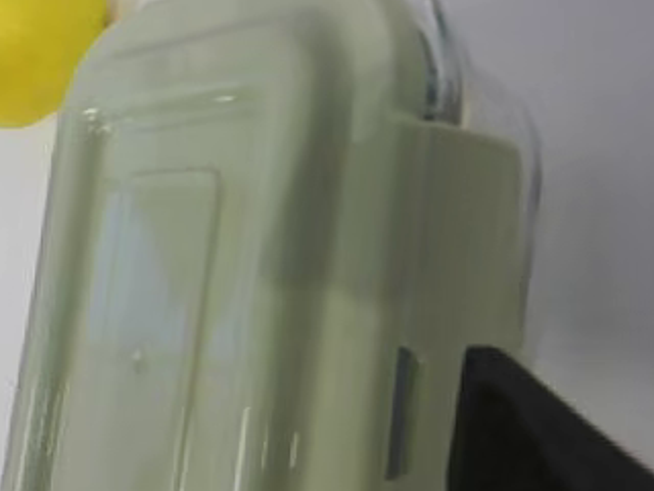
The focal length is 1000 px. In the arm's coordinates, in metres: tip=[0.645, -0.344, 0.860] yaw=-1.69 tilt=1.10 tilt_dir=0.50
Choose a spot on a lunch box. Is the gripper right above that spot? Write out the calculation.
Lunch box: pixel (252, 371)
Spot straight below the gripper: (337, 438)
Error right in the picture ≈ -0.012 m
Error up in the picture ≈ 0.011 m
Picture right, in the arm's axes = (cos(yaw), sin(yaw)) = (cos(-1.69), sin(-1.69)) = (-0.119, -0.993)
Picture up, in the arm's axes = (-sin(yaw), cos(yaw)) = (0.993, -0.119)
Move = error right × picture right + error up × picture up = -0.012 × (-0.119, -0.993) + 0.011 × (0.993, -0.119) = (0.012, 0.011) m
New position = tip + move = (0.645, -0.344) + (0.012, 0.011) = (0.657, -0.333) m
Distance to move = √(0.012² + 0.011²) = 0.016 m
Lined up (within 0.02 m)? 0.016 < 0.02, so yes
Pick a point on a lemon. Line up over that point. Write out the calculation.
Lemon: pixel (15, 31)
Spot straight below the gripper: (337, 438)
Error right in the picture ≈ -0.131 m
Error up in the picture ≈ 0.134 m
Picture right, in the arm's axes = (cos(yaw), sin(yaw)) = (cos(-1.69), sin(-1.69)) = (-0.119, -0.993)
Picture up, in the arm's axes = (-sin(yaw), cos(yaw)) = (0.993, -0.119)
Move = error right × picture right + error up × picture up = -0.131 × (-0.119, -0.993) + 0.134 × (0.993, -0.119) = (0.149, 0.114) m
New position = tip + move = (0.645, -0.344) + (0.149, 0.114) = (0.794, -0.230) m
Distance to move = √(0.149² + 0.114²) = 0.188 m
Lined up before moving (within 0.02 m)? 0.188 ≥ 0.02, so no
